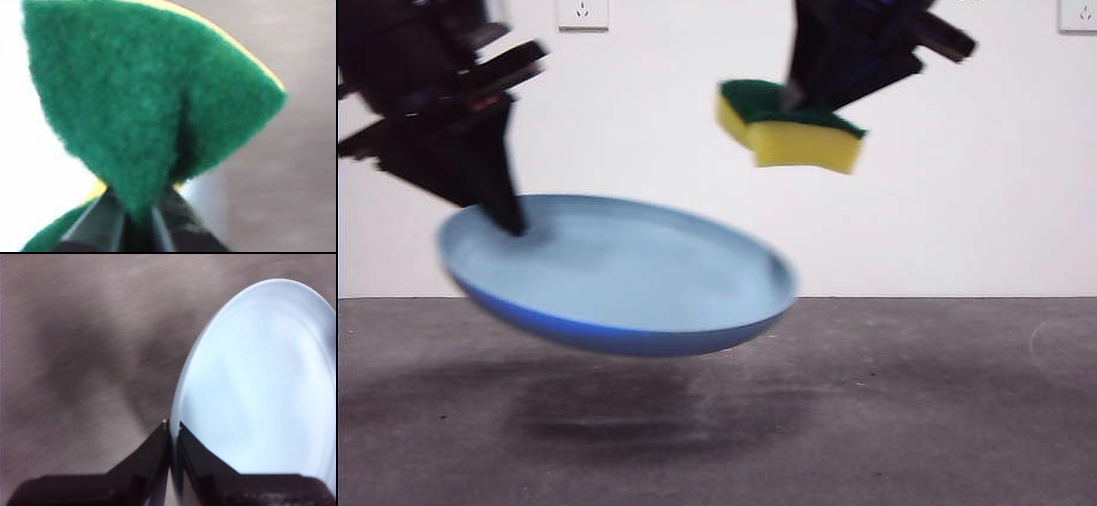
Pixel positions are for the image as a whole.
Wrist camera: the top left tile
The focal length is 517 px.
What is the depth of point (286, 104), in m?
0.31
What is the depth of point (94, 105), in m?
0.12
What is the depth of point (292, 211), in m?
0.28
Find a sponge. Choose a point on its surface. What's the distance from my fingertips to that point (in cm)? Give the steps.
Where the fingertips would meet: pixel (137, 193), depth ≈ 13.4 cm
Sponge: pixel (141, 90), depth ≈ 11.8 cm
Forward = object depth − fingertip depth = 11.8 − 13.4 = -1.6 cm
Right of the fingertips ≈ 0.1 cm
Down from the fingertips ≈ -2.7 cm
Straight-line distance = √(forward² + right² + down²) = √((-1.6)² + 0.1² + (-2.7)²) = 3.1 cm
